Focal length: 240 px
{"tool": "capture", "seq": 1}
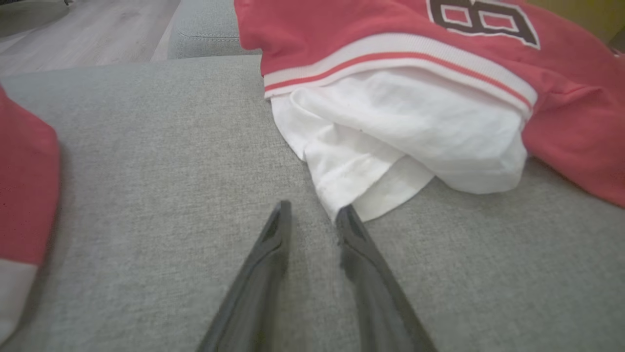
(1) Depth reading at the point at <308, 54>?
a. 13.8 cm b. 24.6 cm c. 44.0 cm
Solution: a.
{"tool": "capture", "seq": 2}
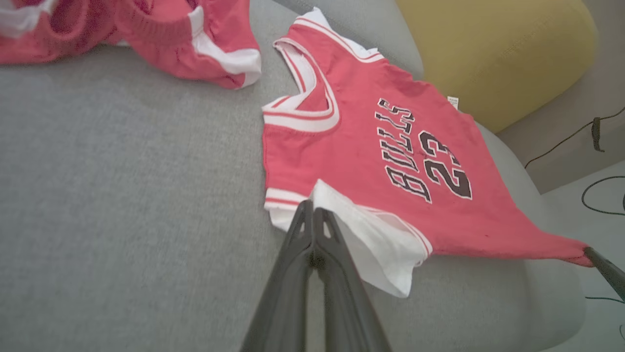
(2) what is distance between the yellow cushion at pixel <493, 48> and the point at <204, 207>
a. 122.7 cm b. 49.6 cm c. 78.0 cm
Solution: c.
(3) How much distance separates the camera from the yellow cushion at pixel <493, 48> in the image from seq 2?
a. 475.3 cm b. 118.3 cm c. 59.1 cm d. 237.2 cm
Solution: c.
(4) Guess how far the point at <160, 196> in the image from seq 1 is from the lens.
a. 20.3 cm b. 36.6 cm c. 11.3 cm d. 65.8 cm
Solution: c.
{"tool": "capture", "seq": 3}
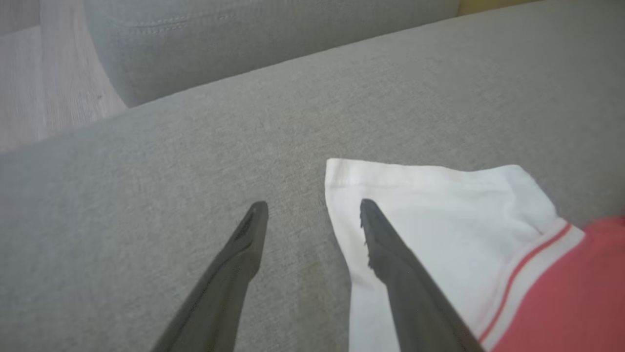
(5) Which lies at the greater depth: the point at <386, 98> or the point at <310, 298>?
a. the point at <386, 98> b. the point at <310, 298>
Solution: a.
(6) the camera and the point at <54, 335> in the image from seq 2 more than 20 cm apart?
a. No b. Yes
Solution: a.
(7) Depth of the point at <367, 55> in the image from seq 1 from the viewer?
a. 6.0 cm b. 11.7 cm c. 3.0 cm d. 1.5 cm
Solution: b.
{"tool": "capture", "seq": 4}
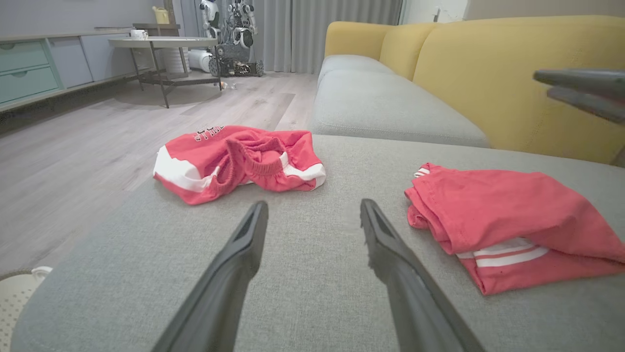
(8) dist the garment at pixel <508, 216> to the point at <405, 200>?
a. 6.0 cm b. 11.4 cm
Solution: b.
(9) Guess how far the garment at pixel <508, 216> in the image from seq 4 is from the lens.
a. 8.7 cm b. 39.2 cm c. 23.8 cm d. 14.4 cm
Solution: c.
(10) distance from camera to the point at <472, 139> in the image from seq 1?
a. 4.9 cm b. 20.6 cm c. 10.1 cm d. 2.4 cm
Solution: c.
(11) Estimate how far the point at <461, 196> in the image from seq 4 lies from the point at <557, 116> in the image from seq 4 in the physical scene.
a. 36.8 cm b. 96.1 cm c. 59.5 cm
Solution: c.
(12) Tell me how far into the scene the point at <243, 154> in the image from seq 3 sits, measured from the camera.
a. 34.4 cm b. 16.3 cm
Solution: b.
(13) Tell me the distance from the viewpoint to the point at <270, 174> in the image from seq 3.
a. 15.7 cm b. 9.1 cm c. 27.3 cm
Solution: a.
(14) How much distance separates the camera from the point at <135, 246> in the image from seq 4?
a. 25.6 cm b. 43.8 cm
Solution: a.
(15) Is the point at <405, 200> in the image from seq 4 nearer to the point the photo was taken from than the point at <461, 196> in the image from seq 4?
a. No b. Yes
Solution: a.
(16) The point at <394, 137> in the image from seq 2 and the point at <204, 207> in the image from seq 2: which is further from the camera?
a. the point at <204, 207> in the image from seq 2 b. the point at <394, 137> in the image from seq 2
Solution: b.
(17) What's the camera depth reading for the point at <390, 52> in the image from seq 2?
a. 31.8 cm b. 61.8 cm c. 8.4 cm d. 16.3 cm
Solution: b.
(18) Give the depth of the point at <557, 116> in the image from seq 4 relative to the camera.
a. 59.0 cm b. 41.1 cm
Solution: a.
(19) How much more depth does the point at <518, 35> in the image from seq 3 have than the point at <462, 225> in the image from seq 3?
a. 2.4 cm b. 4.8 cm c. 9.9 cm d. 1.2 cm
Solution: c.
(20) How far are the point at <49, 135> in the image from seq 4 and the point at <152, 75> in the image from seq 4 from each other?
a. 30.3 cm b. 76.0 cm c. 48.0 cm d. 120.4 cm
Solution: d.
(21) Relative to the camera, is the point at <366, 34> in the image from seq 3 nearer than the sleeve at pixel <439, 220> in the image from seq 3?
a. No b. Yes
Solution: a.
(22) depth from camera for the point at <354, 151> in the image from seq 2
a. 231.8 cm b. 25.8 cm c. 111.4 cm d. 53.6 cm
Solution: b.
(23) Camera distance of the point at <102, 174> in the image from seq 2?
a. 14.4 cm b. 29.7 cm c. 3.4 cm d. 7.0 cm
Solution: a.
